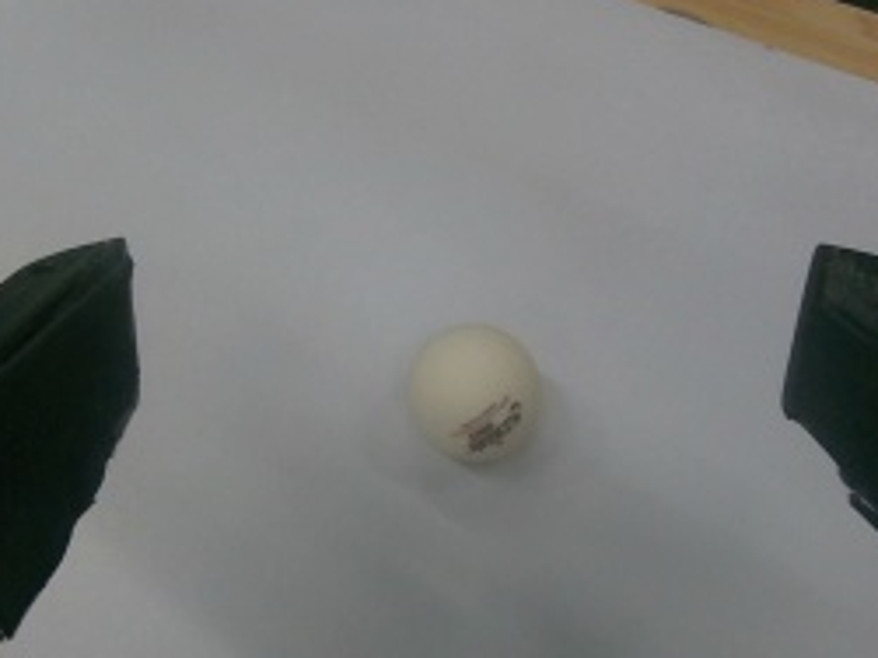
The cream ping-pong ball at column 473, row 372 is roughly 3.7 cm across.
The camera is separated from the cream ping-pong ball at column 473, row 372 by 21.5 cm.
